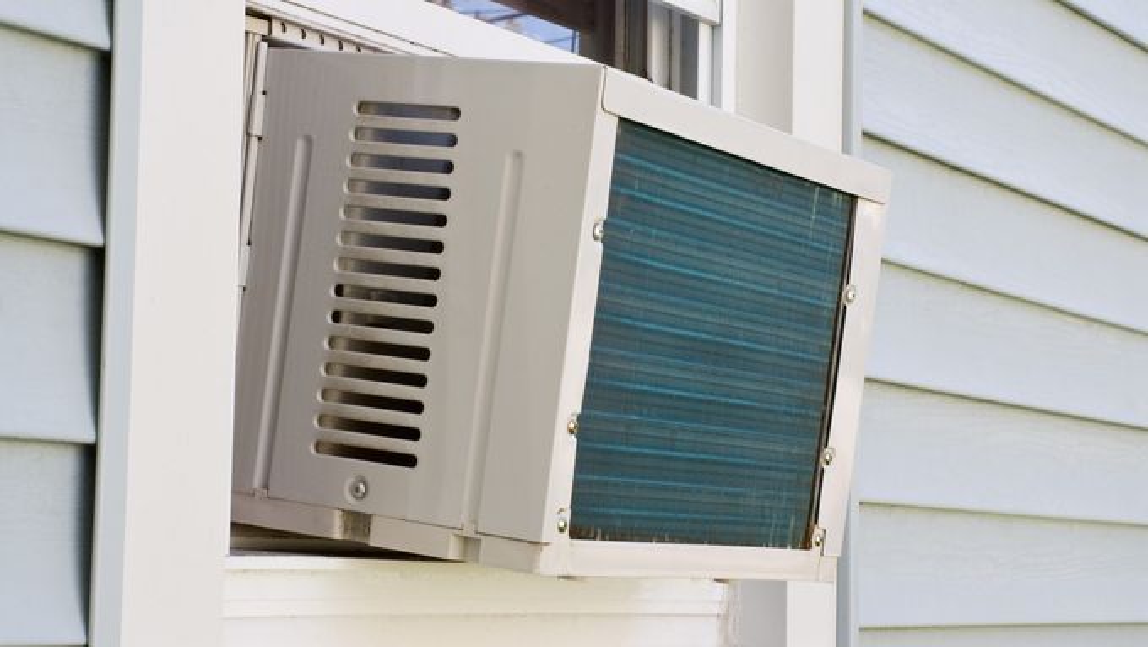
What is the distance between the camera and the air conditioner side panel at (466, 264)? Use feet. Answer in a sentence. The depth is 6.3 ft.
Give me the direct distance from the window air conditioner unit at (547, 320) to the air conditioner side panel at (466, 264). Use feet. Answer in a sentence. It comes to 0.2 ft.
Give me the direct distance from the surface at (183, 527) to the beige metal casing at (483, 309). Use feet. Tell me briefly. Just about 0.8 ft.
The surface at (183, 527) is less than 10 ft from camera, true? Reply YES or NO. YES
